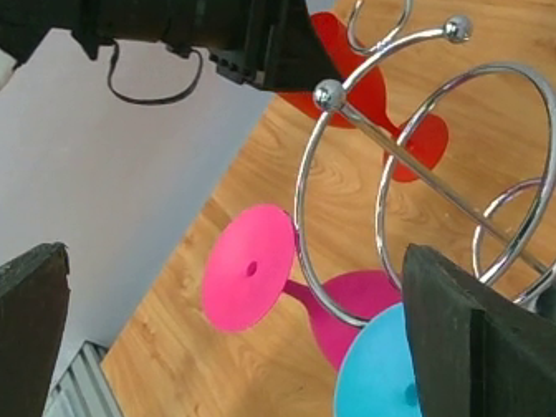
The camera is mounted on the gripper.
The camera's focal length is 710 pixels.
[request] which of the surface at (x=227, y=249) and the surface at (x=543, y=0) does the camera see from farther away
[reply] The surface at (x=543, y=0).
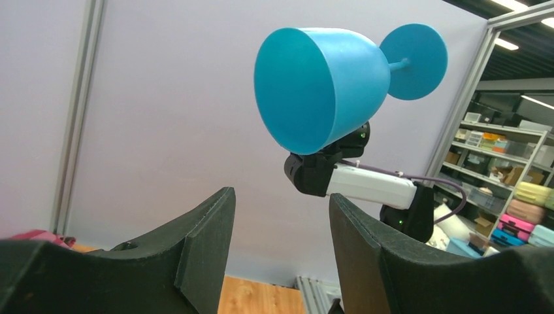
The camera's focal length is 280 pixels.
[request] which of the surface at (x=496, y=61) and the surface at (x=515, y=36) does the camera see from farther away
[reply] The surface at (x=496, y=61).
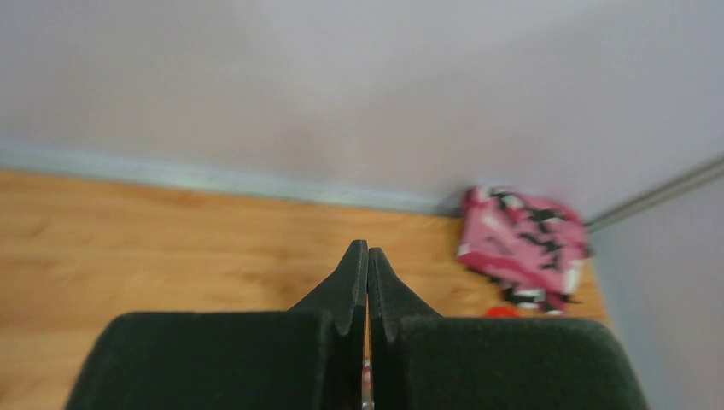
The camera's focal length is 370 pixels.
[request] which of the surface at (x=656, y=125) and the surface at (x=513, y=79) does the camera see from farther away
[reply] The surface at (x=656, y=125).
